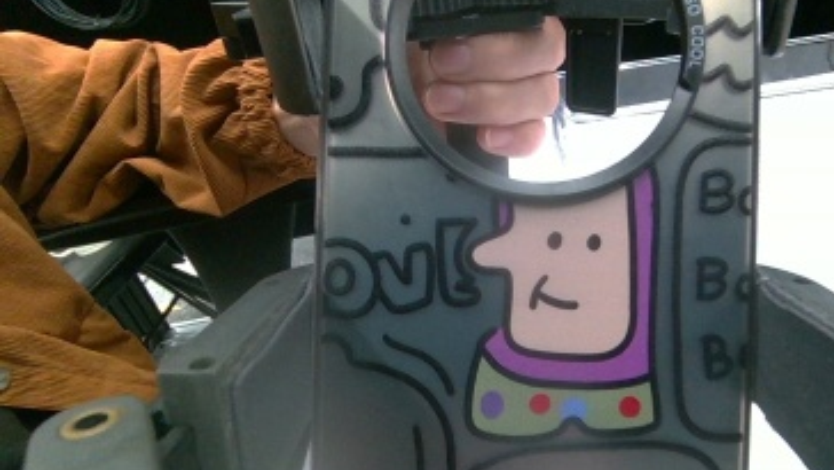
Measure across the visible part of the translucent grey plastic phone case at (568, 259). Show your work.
Real size ~ 6.9 cm
Edges: (320, 253), (750, 264)
Size in the image = sqrt((750 - 320)**2 + (264 - 253)**2) = 430 px
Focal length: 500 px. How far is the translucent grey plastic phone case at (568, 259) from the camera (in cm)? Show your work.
Depth = focal length * real size / size in the image = 500 * 6.9 / 430 = 8.0 cm
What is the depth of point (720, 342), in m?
0.08
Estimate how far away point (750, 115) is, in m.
0.09
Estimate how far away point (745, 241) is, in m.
0.08
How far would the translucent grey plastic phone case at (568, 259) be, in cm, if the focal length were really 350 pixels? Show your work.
Depth = focal length * real size / size in the image = 350 * 6.9 / 430 = 5.6 cm
